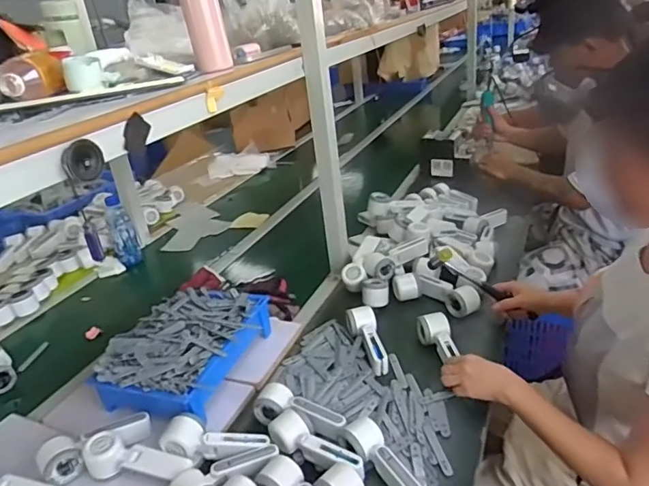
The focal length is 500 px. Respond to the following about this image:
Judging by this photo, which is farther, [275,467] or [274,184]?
[274,184]

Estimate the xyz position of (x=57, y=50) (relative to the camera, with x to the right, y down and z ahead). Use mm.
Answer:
(-423, -305, 797)

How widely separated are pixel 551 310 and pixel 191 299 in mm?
707

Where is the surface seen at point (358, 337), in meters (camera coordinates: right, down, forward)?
(0.069, 0.188, 1.002)

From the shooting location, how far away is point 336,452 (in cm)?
74.2

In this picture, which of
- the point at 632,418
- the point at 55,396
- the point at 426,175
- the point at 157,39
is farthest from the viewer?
the point at 426,175

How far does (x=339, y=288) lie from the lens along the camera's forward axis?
1.154m

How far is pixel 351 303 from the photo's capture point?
1129 millimetres

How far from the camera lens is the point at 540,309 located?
0.970 metres

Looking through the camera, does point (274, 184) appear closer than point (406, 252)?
No

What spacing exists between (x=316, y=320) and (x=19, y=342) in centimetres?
68.4

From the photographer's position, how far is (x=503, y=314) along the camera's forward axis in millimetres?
1003

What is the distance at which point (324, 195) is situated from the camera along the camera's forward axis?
3.889ft

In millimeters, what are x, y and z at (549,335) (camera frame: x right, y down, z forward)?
(669, 274, 1491)

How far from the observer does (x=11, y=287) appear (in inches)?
51.33

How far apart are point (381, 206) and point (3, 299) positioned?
3.208 ft

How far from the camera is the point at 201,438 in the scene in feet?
2.555

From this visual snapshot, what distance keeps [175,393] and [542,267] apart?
3.807 feet

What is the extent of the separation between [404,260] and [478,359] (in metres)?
0.393

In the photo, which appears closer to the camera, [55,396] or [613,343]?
[613,343]

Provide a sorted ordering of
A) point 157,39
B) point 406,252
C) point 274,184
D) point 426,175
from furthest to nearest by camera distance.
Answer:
1. point 274,184
2. point 426,175
3. point 406,252
4. point 157,39

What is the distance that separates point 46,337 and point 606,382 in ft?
3.692

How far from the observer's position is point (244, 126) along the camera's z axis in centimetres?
207.1
